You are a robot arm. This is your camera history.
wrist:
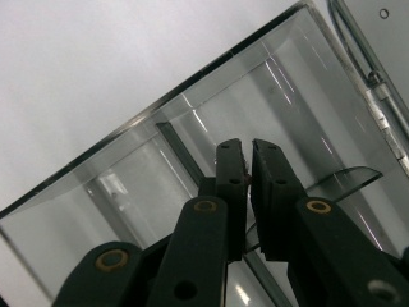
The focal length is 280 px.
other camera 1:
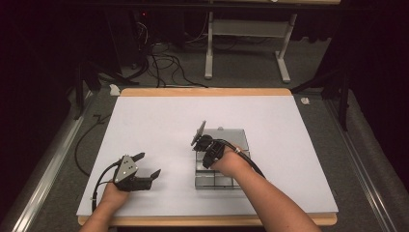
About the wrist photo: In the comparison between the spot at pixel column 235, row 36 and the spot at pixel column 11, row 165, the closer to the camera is the spot at pixel column 235, row 36.
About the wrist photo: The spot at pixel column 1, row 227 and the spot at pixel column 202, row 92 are 8 centimetres apart.
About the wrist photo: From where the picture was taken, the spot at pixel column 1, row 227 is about 10 centimetres away.
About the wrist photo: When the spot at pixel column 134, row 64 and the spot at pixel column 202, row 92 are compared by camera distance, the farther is the spot at pixel column 134, row 64.
